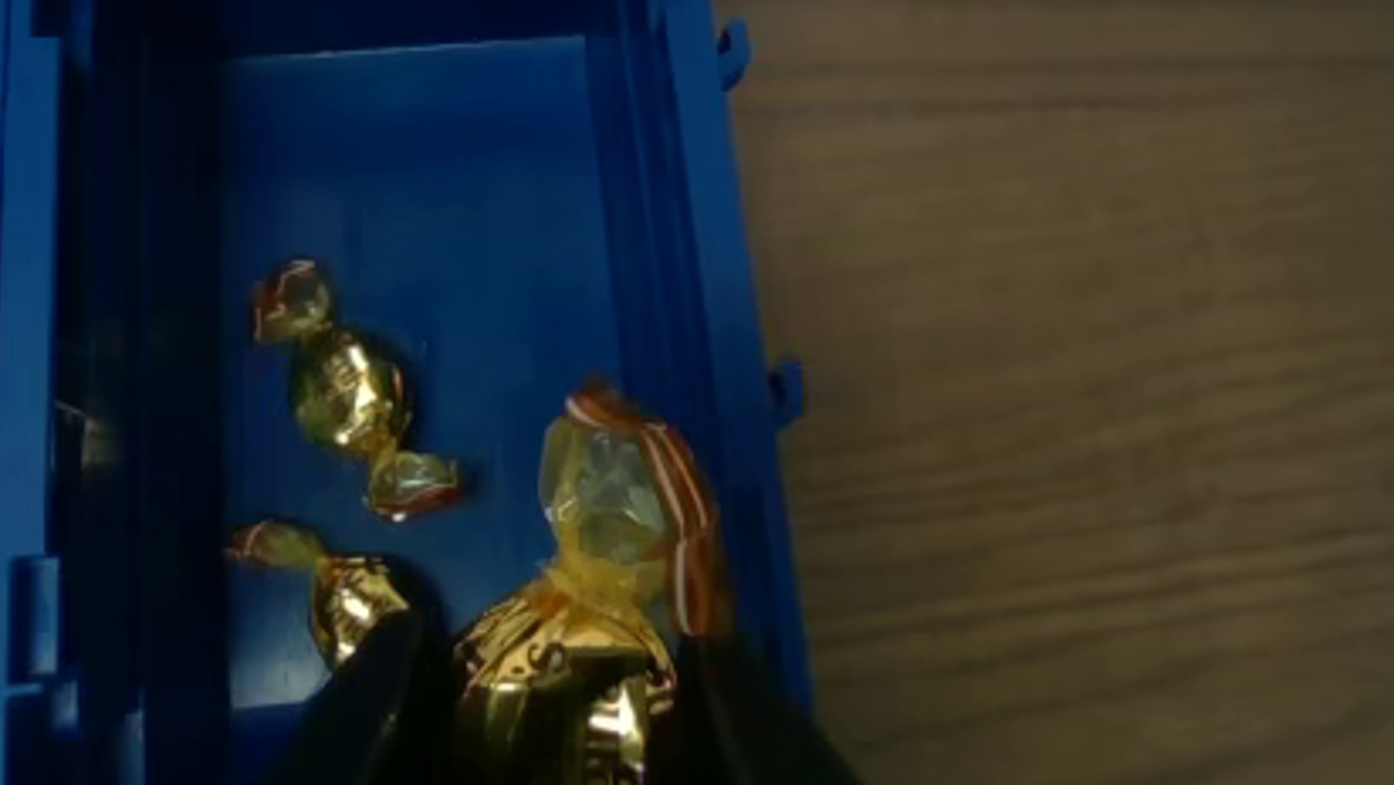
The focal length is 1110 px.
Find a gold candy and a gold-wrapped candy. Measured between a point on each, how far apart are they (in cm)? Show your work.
Gold candy: pixel (566, 739), depth ≈ 8.0 cm
Gold-wrapped candy: pixel (350, 380), depth ≈ 21.4 cm
Offset across the image ≈ 4.5 cm
Depth offset = 21.4 - 8.0 = 13.4 cm
Straight-line distance = √(offset across the image² + depth offset²) = √(4.5² + 13.4²) = 14.1 cm
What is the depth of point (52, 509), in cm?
13.7
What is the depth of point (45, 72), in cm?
15.3
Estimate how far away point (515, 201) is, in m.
0.23
